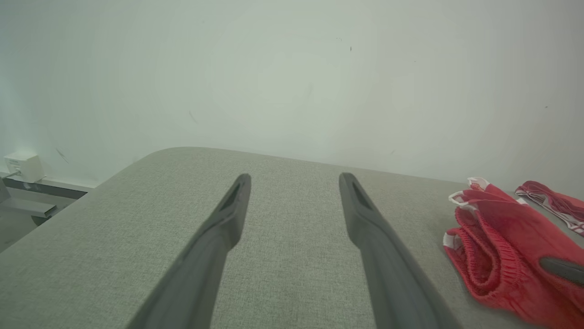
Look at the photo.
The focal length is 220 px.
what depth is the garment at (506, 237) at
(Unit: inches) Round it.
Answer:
Roughly 9 inches.
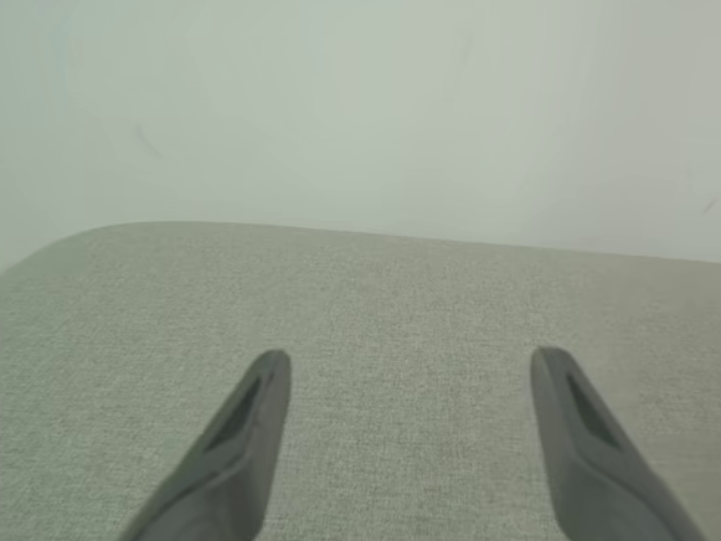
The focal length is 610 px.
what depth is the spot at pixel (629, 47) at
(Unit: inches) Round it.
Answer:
Roughly 22 inches.
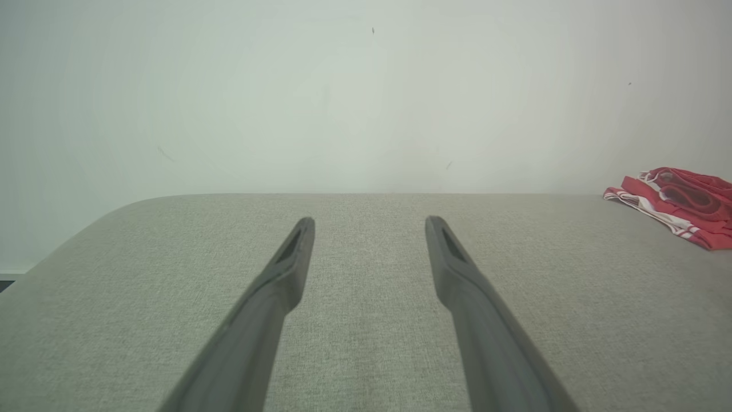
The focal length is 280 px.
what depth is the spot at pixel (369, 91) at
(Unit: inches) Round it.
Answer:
Roughly 21 inches.
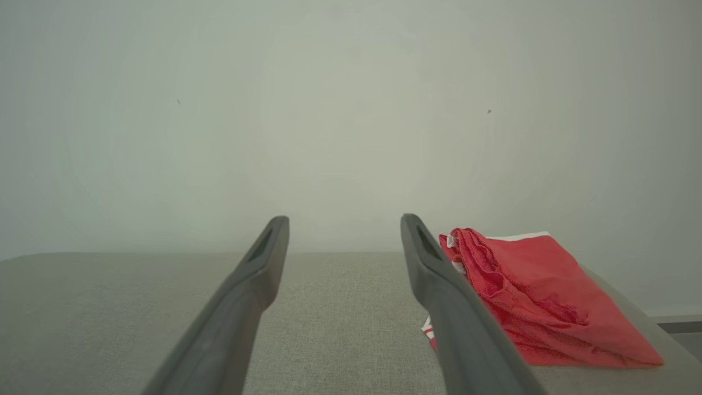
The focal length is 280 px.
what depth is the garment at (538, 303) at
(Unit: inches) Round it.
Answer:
Roughly 10 inches.
